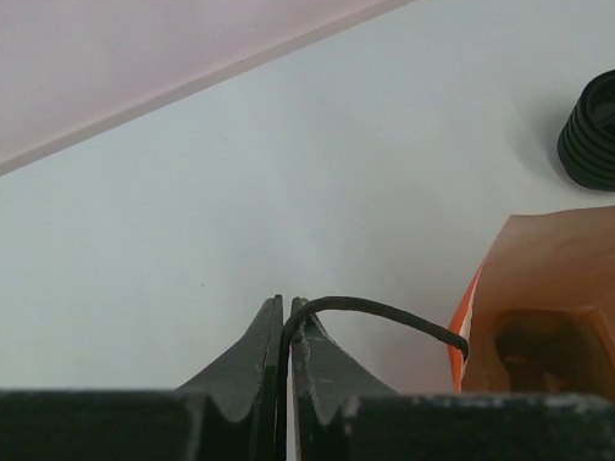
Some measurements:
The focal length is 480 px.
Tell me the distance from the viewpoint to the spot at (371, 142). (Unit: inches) About 20.5 in
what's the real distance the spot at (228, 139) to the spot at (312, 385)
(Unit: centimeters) About 49.5 cm
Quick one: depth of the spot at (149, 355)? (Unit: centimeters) About 45.7 cm
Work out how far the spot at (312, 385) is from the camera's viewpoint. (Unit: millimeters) About 79 mm
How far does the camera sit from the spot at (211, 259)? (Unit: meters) About 0.490 m
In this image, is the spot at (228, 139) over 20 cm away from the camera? Yep
